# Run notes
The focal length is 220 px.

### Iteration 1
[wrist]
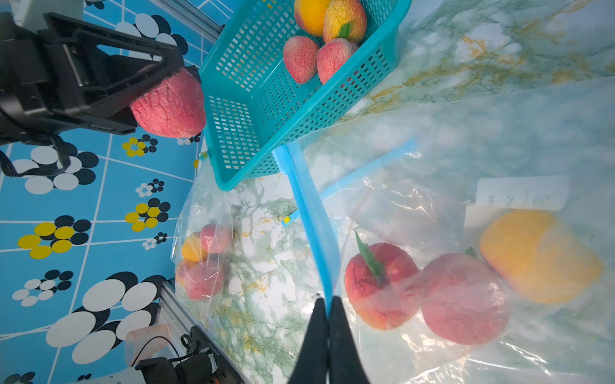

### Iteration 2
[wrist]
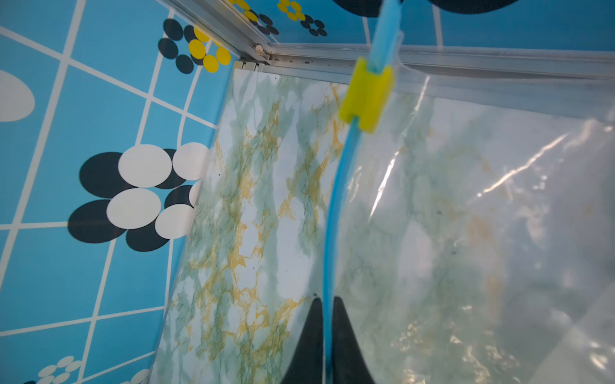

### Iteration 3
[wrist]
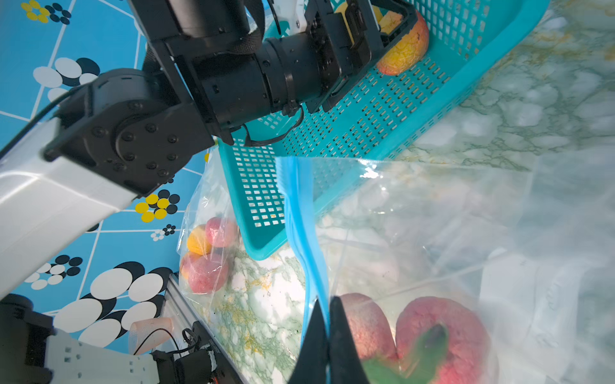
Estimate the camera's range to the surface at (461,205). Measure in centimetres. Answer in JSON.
{"result_cm": 23.6}
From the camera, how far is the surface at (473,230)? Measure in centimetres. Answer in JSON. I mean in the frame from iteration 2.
{"result_cm": 13.5}
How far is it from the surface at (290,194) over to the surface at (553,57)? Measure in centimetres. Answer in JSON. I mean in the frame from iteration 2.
{"result_cm": 21.0}
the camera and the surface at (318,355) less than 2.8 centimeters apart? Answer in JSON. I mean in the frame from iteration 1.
{"result": false}
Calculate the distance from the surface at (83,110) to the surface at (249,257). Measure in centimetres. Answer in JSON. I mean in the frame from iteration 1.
{"result_cm": 33.5}
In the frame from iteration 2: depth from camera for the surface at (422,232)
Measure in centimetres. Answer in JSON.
{"result_cm": 15.0}
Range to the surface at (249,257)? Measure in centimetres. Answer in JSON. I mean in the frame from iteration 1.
{"result_cm": 44.1}
